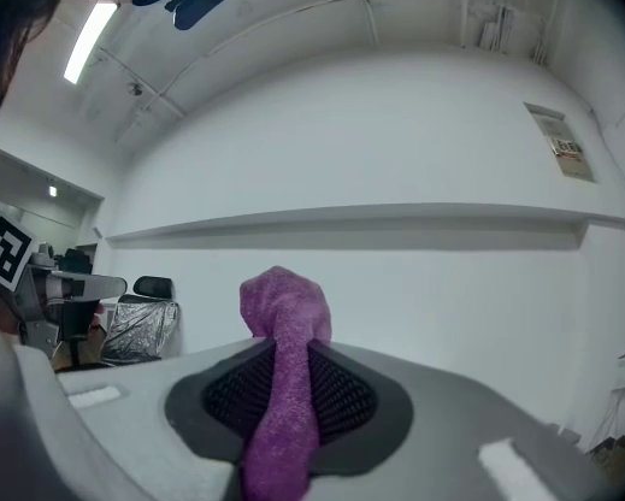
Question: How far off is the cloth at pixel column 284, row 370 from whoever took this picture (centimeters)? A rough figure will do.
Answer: 10 centimeters

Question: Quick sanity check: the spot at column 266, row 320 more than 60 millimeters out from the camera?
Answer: yes

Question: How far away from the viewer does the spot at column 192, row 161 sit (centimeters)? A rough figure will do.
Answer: 104 centimeters

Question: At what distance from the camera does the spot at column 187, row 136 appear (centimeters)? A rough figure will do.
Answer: 120 centimeters

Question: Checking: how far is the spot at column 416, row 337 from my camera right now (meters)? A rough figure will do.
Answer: 0.59 meters

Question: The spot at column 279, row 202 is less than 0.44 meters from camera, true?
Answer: no

